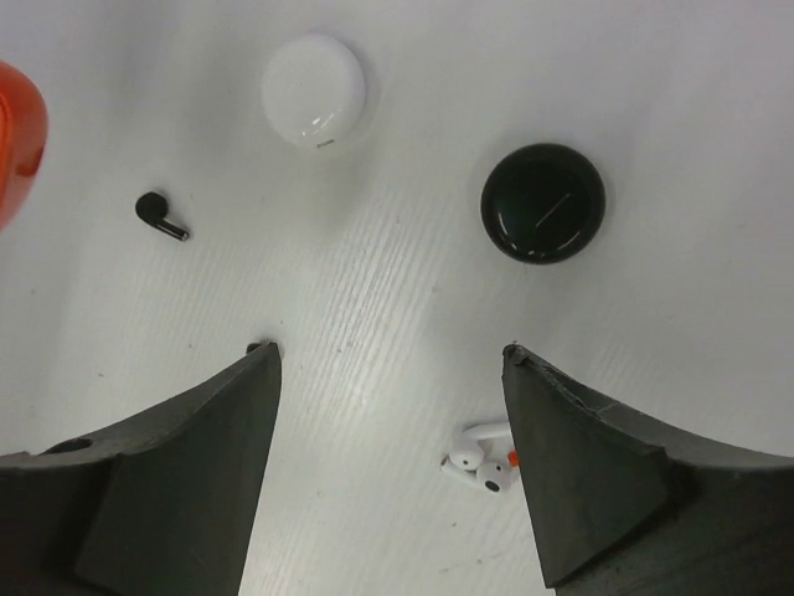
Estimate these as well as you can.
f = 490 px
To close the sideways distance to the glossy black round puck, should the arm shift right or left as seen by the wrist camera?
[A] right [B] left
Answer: [A]
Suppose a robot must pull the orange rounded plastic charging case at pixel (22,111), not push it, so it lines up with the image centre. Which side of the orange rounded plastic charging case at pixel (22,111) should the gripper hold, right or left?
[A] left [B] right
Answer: [B]
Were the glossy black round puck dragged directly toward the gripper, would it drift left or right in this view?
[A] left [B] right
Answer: [A]
